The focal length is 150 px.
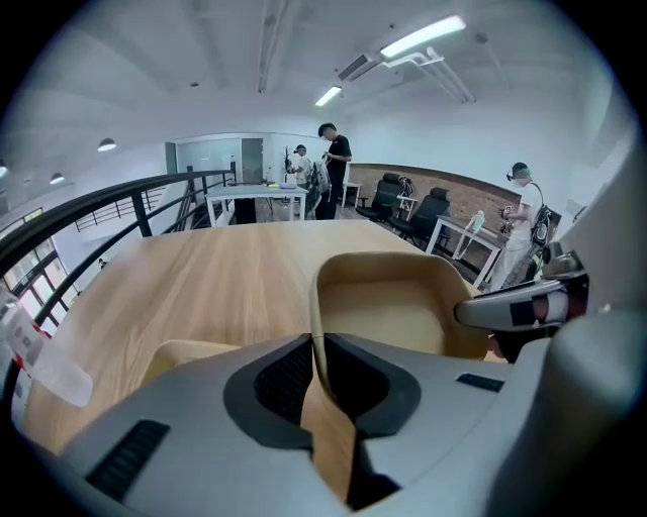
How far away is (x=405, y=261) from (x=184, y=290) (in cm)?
40.4

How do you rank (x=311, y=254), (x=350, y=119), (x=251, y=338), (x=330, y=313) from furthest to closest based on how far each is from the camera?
1. (x=350, y=119)
2. (x=311, y=254)
3. (x=251, y=338)
4. (x=330, y=313)

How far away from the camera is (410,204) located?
2773 mm

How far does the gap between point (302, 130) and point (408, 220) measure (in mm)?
3972

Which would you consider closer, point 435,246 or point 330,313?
point 330,313

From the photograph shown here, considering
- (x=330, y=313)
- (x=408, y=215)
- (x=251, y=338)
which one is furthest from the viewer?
(x=408, y=215)

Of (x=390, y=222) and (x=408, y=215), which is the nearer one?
(x=390, y=222)

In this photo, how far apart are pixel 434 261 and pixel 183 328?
381 millimetres

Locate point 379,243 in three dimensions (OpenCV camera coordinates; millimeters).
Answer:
(231, -57, 548)

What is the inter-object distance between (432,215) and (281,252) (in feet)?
7.620

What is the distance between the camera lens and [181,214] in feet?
9.695

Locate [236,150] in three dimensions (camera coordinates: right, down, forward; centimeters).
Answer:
(-288.7, -380.7, 429.1)

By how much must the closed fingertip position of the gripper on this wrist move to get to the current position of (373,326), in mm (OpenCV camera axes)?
(46, 13, 27)

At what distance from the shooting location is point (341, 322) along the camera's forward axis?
13.5 centimetres

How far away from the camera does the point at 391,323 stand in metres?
0.139

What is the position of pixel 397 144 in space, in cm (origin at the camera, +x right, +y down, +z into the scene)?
(177.0, -255.3, 269.4)

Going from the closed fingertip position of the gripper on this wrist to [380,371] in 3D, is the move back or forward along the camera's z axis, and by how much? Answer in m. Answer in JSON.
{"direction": "back", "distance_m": 0.052}

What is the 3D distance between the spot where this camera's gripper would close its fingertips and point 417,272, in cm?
12.2

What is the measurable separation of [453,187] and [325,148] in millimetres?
3859

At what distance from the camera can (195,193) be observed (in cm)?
136.9

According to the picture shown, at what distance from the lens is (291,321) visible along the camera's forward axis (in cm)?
24.1

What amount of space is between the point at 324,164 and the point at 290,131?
3.323 meters

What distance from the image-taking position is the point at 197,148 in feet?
12.077

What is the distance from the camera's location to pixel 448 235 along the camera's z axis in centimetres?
195.7

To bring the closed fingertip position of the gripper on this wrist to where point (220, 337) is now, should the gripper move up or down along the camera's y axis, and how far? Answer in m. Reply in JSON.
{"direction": "down", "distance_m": 0.068}

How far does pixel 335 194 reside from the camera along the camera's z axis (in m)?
2.134

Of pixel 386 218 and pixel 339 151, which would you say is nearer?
pixel 339 151
